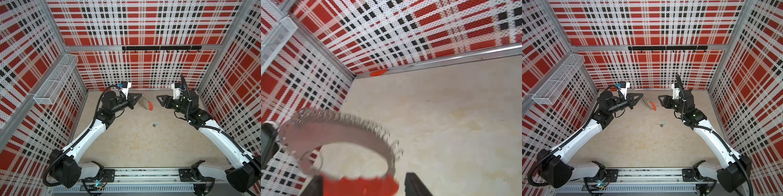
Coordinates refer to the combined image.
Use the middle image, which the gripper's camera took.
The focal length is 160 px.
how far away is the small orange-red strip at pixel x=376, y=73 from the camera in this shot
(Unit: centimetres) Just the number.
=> 80.5
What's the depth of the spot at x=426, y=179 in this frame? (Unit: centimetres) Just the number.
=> 41.5
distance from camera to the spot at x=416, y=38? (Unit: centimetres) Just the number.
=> 60.8
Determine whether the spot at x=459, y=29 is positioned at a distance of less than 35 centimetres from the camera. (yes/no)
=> No.
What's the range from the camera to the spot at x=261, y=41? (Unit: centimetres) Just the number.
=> 56.8
